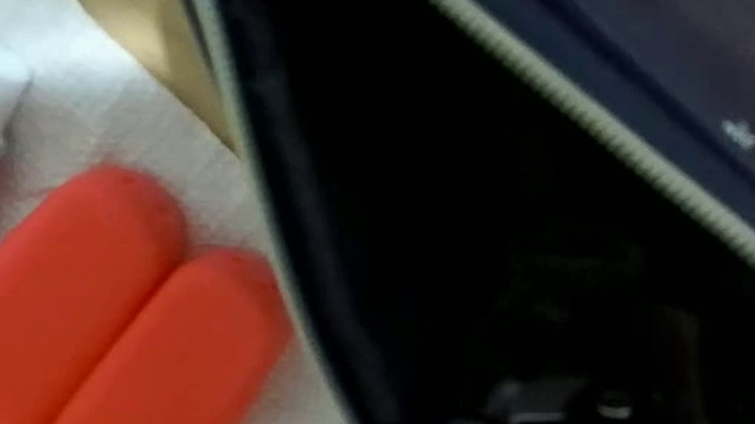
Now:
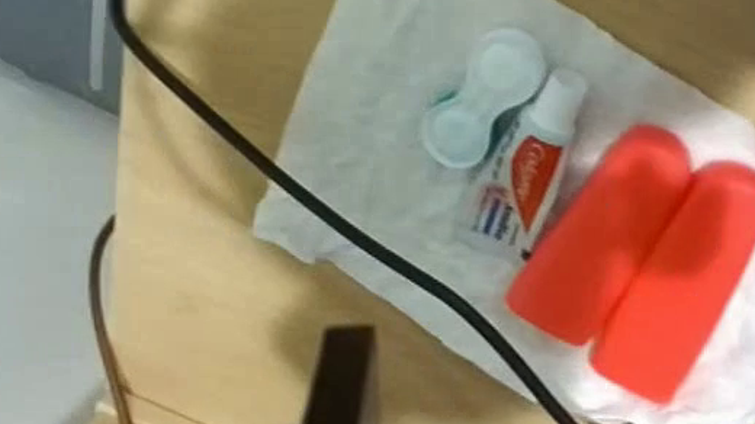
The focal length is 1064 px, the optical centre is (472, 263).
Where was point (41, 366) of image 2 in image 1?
out of view
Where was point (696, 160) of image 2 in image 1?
[182, 233]
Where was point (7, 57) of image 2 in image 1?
out of view
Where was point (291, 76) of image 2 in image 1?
out of view
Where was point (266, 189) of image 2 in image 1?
out of view
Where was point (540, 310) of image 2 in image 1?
out of view
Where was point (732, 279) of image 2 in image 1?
out of view
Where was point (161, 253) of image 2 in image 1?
out of view
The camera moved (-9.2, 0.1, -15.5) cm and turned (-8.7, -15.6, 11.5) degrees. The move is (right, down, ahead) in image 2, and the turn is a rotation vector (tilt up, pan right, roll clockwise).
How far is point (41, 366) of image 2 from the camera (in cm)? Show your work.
Same point in image 1: out of view, so can't triangulate
Depth by eye ~ 104.5 cm
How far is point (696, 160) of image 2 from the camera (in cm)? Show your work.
Same point in image 1: (182, 233)
Lens distortion: small
Without the rotation = (182, 233) rotated by (8.7, 15.6, -11.5) degrees = (459, 102)
Parallax in x = 459 - 696 = -237 px
Pixels from centre = 459 - 472 = -13 px
Depth = (focal length * move right - pixels from centre * move ahead) / parallax = (1064 * (-9.2) - (-13) * (-15.5)) / (-237) = (-9788.8 - 201.5) / (-237) = -9990.3 / (-237) = 42.2 cm
